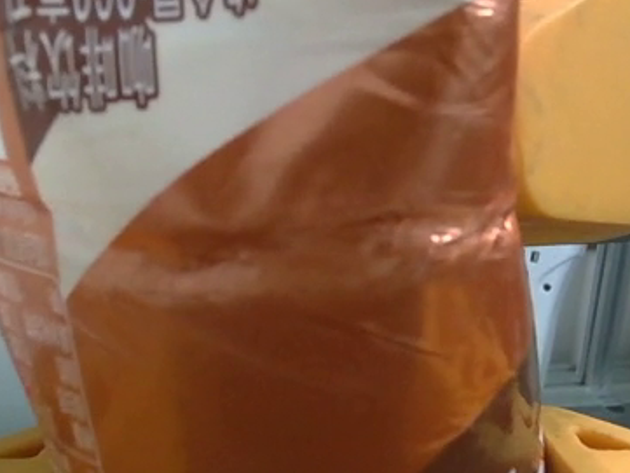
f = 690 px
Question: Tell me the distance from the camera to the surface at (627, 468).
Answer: 75 millimeters.

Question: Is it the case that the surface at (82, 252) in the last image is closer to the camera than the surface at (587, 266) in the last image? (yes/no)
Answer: Yes.

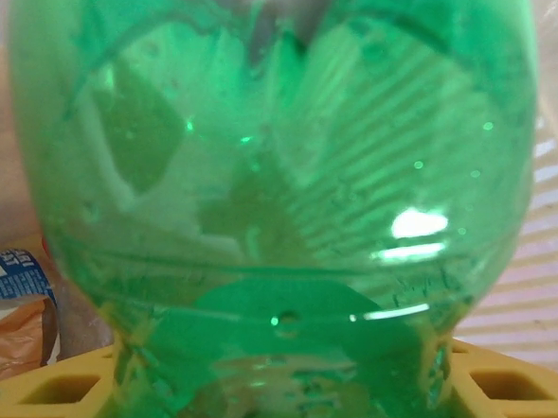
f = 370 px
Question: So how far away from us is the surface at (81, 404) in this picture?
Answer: 60 millimeters.

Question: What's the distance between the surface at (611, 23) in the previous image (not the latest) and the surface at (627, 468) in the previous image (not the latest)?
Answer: 46 millimeters.

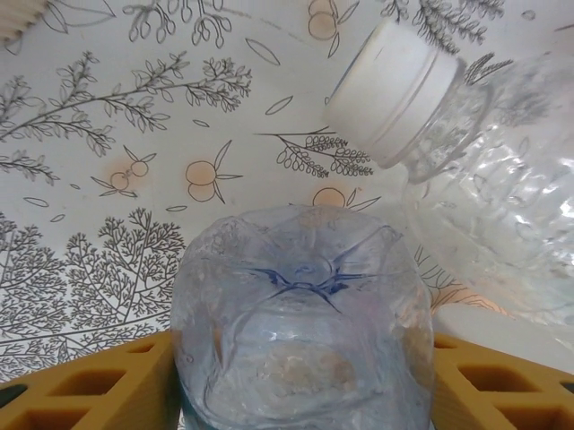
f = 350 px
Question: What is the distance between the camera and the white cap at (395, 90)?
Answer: 80 millimeters.

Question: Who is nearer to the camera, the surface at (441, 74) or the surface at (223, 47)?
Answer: The surface at (441, 74).

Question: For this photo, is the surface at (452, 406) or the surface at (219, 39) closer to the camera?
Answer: The surface at (452, 406).

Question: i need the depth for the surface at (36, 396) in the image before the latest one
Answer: 66 millimeters.

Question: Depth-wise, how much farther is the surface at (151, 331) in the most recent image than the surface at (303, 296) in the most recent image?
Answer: 68 millimeters.

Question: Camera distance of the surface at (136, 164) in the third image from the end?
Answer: 42 millimeters.

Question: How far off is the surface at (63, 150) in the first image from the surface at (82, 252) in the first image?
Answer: 7 millimeters.

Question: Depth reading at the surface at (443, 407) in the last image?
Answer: 64 millimeters.

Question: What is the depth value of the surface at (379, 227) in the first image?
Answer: 48 millimeters.

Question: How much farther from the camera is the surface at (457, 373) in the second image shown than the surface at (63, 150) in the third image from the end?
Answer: 27 millimeters.

